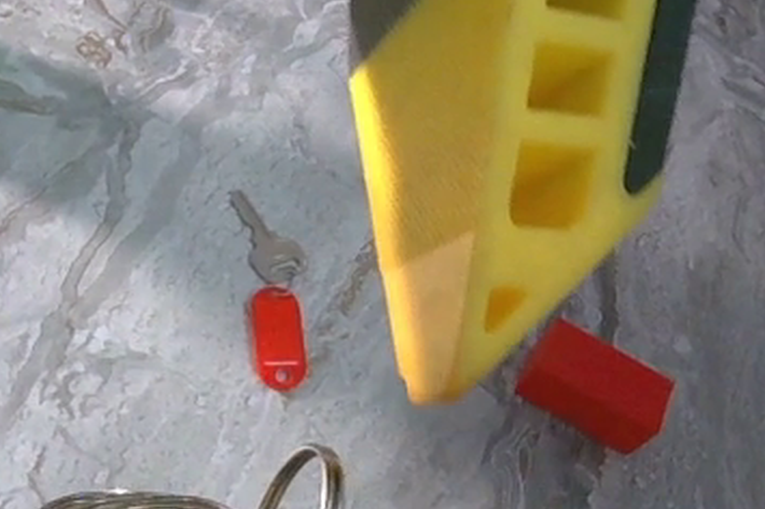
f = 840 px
- Looking at this photo, what's the depth of the chunky red block located at (595, 387)?
(A) 631 mm
(B) 363 mm
- B
- Looking at this photo, what's the depth of the red key located at (274, 311)?
(A) 369 mm
(B) 173 mm
- A
- In the real world, how wide is the chunky red block located at (595, 387)?
(A) 74 mm
(B) 10 mm
(C) 20 mm
(D) 38 mm
- D
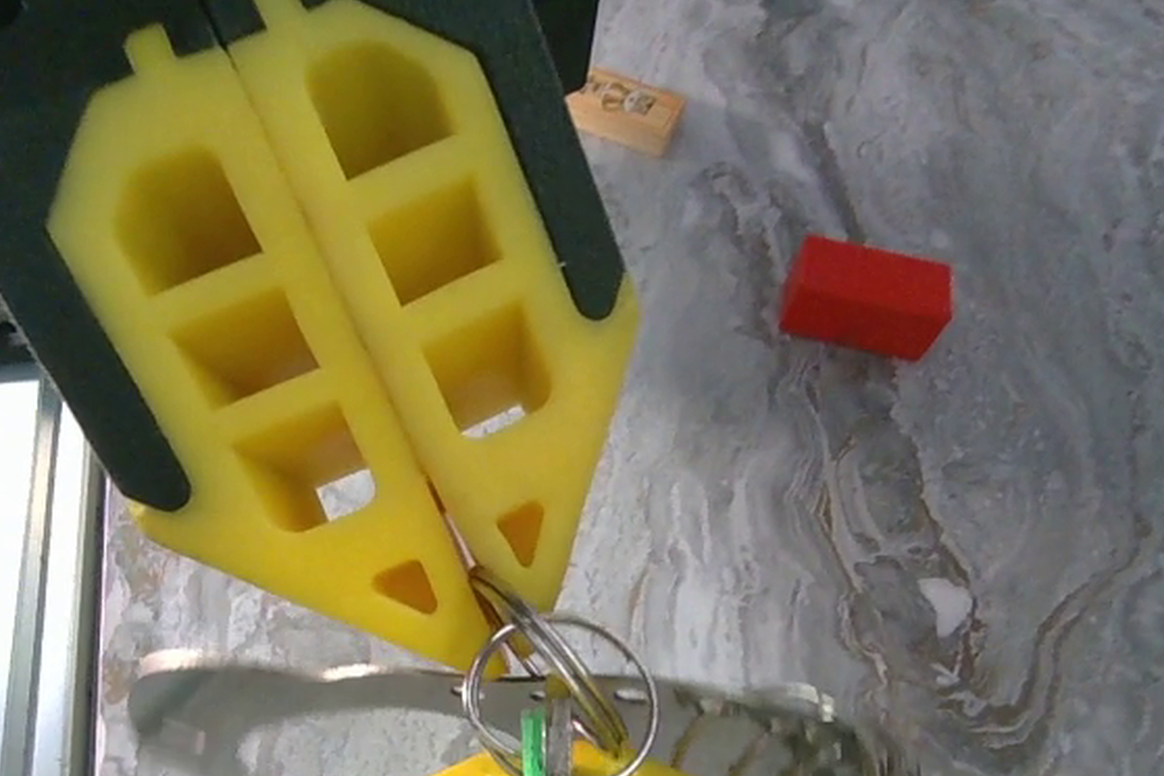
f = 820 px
- Looking at this photo, what's the depth of the chunky red block located at (877, 300)?
(A) 912 mm
(B) 186 mm
(C) 316 mm
(D) 536 mm
- C
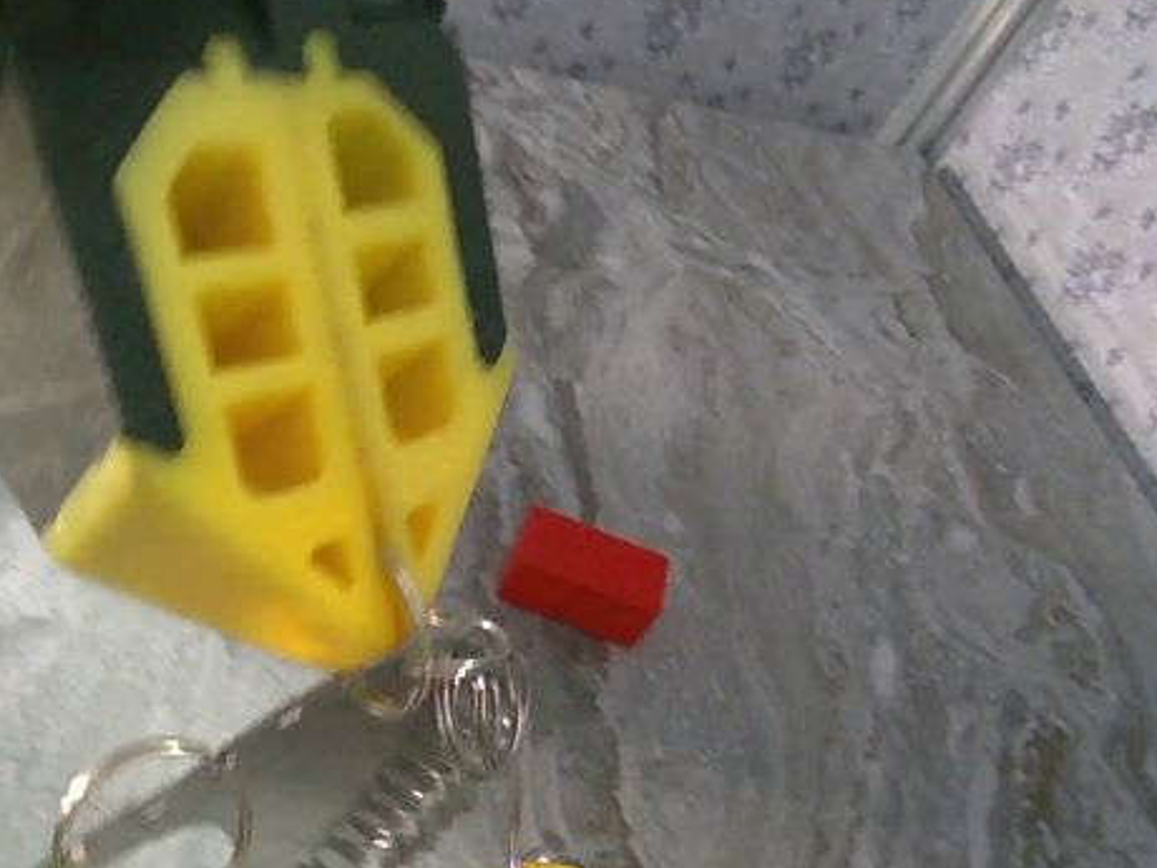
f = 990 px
- Looking at this photo, what's the depth of the block located at (579, 574)?
(A) 81 mm
(B) 375 mm
(C) 174 mm
- B
